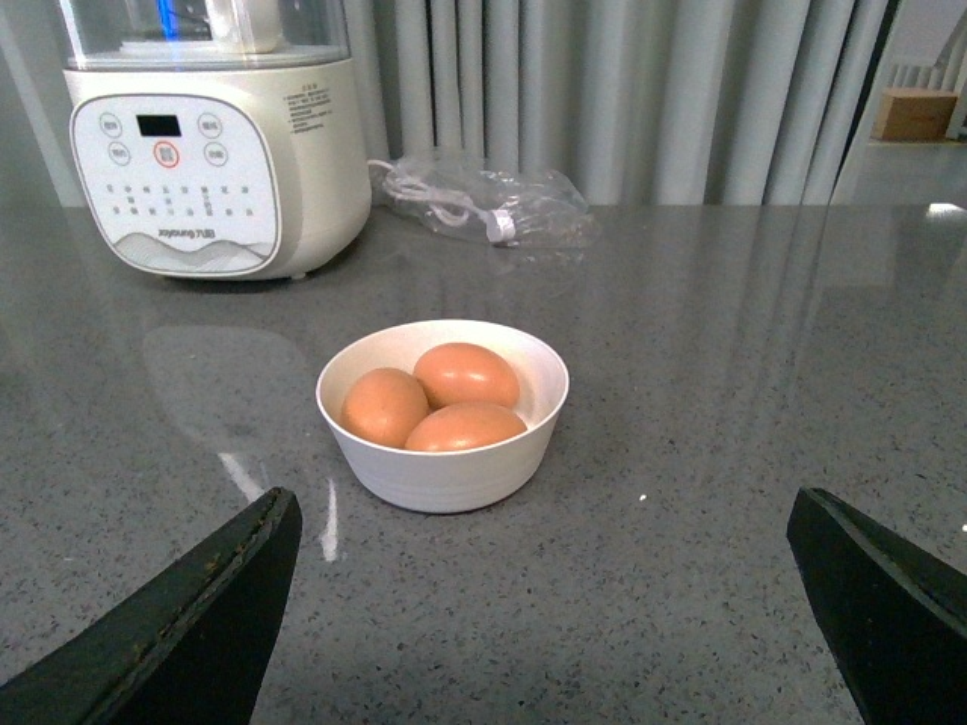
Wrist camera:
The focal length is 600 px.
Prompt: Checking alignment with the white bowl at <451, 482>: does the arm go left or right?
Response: left

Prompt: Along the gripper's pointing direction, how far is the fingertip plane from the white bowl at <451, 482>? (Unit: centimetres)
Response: 11.9 cm

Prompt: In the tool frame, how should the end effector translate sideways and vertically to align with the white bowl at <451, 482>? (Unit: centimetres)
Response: left: 2.2 cm, then down: 9.7 cm

